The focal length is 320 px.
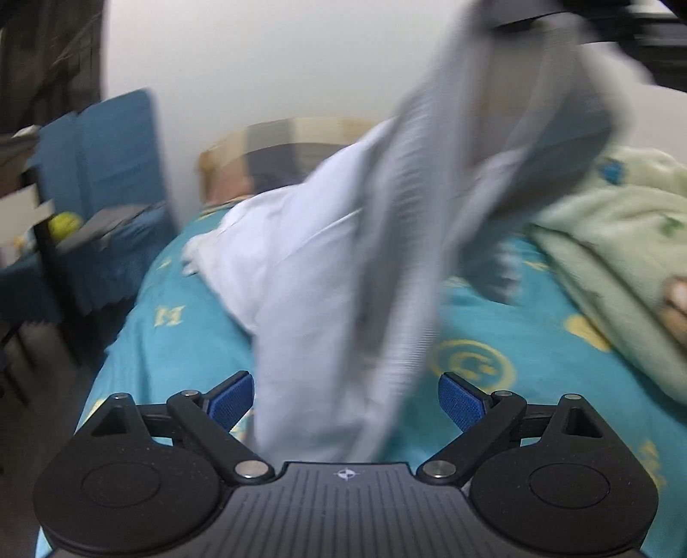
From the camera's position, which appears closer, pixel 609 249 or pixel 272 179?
pixel 609 249

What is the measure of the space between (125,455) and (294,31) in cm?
144.8

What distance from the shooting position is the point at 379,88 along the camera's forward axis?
1.127 m

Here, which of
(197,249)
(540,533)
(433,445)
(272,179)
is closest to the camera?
(540,533)

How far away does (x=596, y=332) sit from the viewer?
31.3 cm

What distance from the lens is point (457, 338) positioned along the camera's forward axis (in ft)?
1.055

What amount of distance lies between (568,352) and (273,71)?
1336 mm

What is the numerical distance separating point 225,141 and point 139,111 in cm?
46.9

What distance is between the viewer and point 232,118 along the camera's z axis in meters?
1.097

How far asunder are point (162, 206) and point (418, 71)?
118.4 cm

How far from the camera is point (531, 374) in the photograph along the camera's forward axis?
10.41 inches

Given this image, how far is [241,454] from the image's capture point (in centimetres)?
6.5

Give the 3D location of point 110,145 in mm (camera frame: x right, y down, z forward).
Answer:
(-1000, -637, 961)

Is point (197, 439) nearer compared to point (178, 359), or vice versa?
point (197, 439)

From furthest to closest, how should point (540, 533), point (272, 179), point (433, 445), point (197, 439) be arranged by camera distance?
point (272, 179) > point (433, 445) > point (197, 439) > point (540, 533)

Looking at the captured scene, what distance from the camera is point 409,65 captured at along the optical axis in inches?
43.03

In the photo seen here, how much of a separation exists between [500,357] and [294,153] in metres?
0.944

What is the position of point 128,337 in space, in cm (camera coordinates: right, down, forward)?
(-31.1, 5.8, 37.7)

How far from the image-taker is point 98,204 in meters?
1.021

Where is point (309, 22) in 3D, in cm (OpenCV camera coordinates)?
(-15.6, -112.3, 95.1)

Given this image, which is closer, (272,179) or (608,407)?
(608,407)

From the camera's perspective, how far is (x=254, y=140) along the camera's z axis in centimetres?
99.7

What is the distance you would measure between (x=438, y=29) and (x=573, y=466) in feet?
5.262
